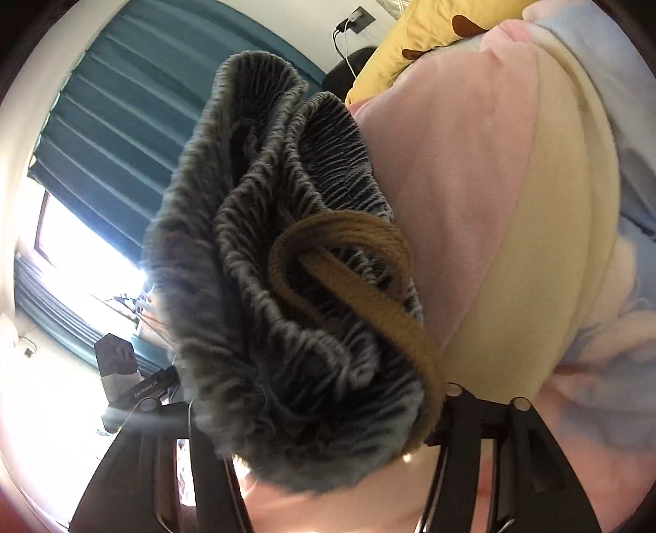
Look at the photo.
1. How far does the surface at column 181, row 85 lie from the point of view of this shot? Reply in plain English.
In this image, the depth of the surface at column 181, row 85 is roughly 0.865 metres.
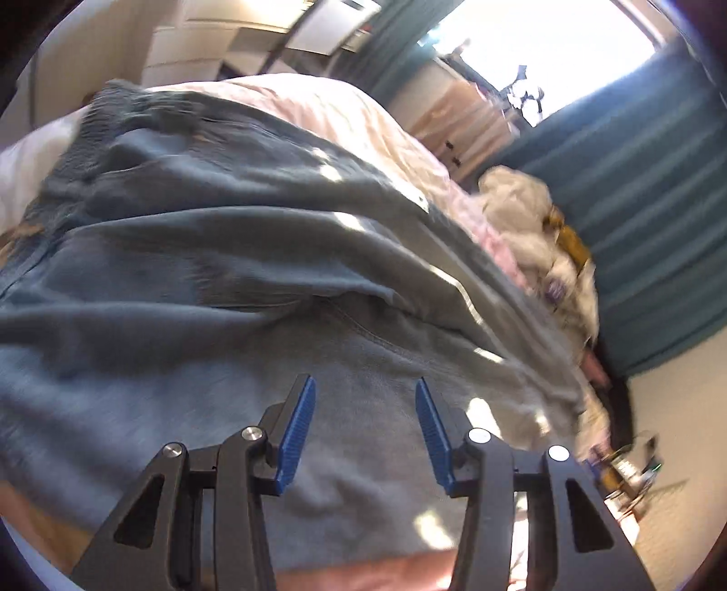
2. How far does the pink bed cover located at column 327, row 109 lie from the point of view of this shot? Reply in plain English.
In this image, the depth of the pink bed cover located at column 327, row 109 is roughly 0.356 metres.
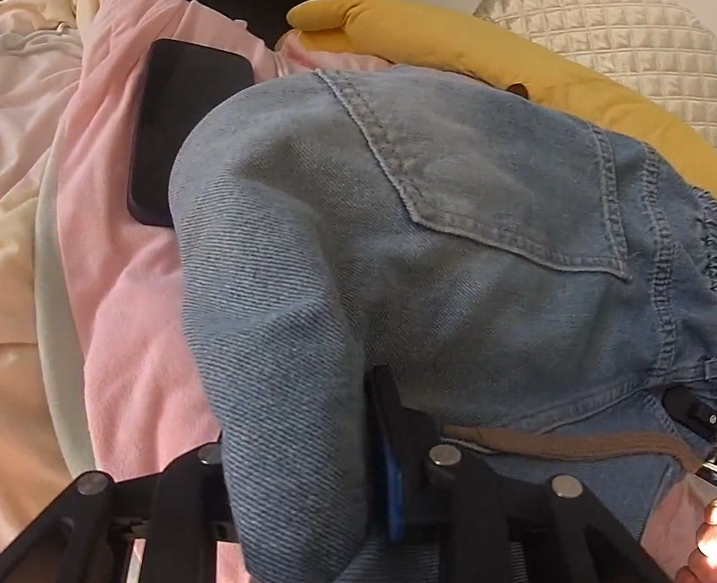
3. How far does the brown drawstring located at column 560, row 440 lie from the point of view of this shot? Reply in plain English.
In this image, the depth of the brown drawstring located at column 560, row 440 is roughly 0.139 metres.
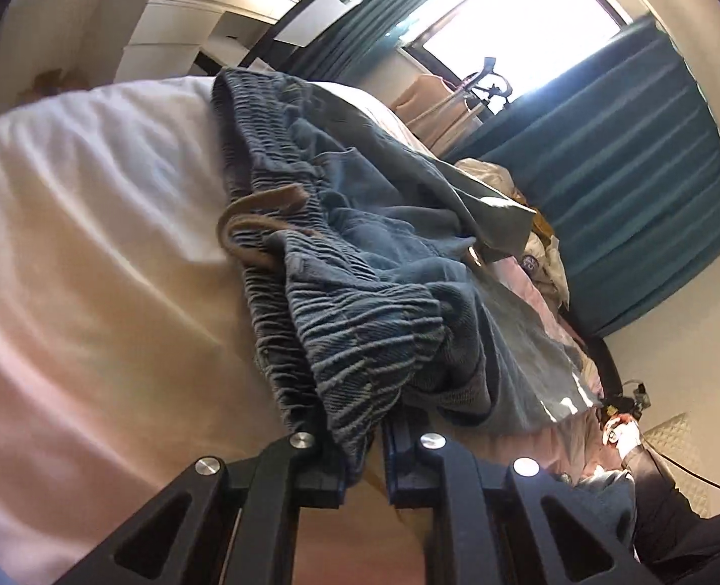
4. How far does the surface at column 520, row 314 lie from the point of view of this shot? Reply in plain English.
In this image, the depth of the surface at column 520, row 314 is roughly 0.506 metres.
